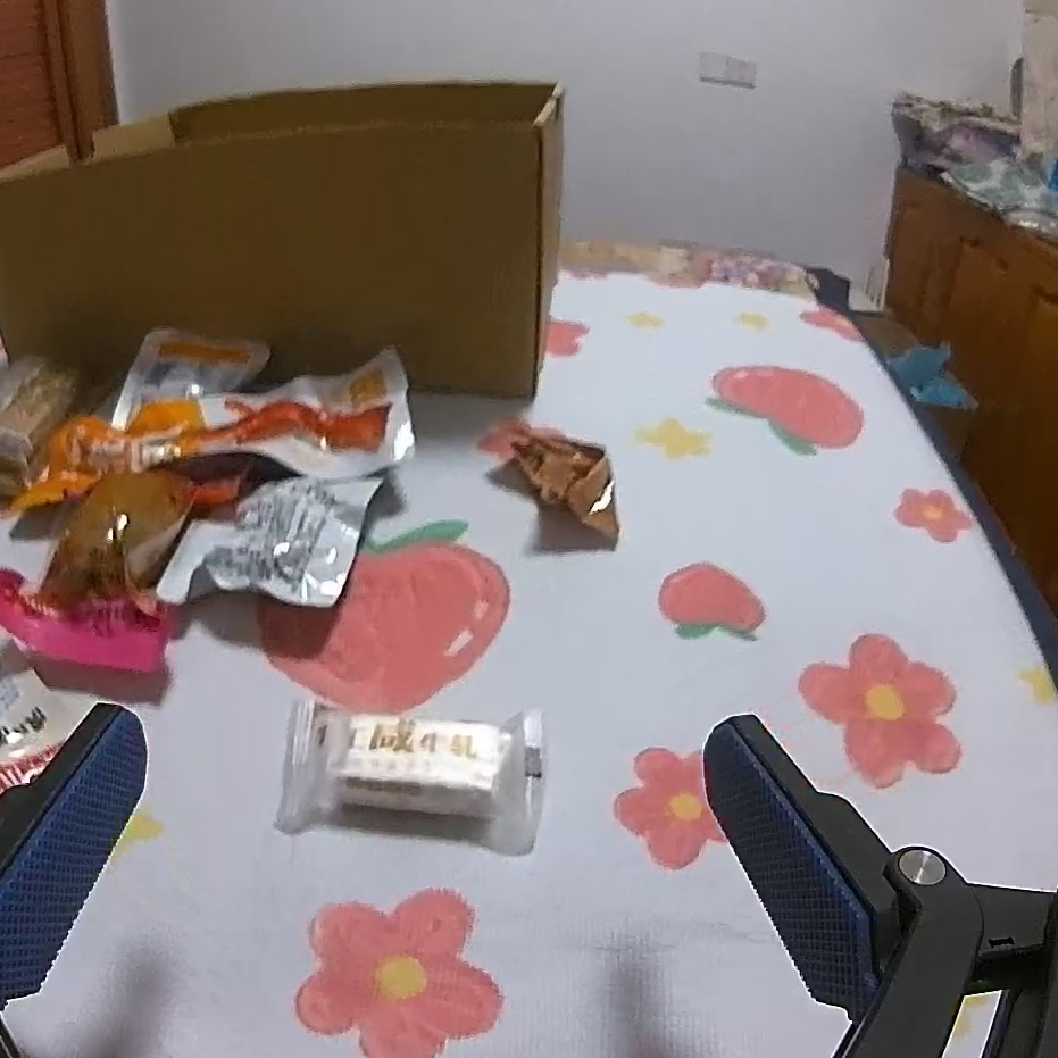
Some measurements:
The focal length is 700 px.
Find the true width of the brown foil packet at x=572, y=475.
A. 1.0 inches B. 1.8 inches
A.
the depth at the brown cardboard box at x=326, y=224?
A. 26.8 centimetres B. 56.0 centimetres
A.
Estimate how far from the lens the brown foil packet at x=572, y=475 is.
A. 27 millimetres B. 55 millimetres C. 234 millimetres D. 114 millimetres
C.
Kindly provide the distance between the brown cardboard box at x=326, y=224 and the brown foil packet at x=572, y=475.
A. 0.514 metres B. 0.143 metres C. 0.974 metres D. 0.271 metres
B.
